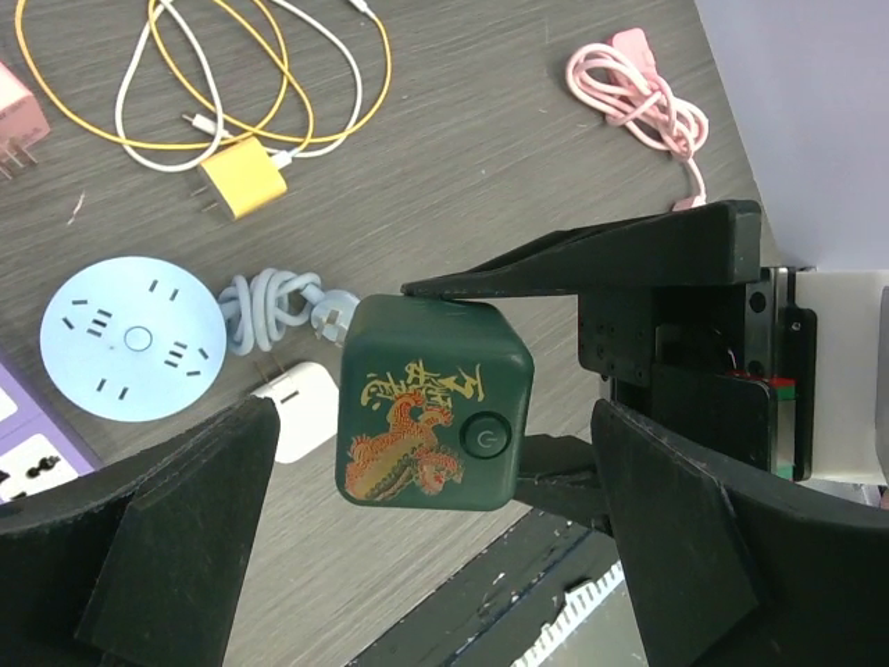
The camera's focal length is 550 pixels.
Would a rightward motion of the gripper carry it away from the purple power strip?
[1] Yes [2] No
1
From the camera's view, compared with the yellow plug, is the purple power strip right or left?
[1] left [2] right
1
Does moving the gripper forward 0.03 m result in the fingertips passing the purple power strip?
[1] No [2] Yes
1
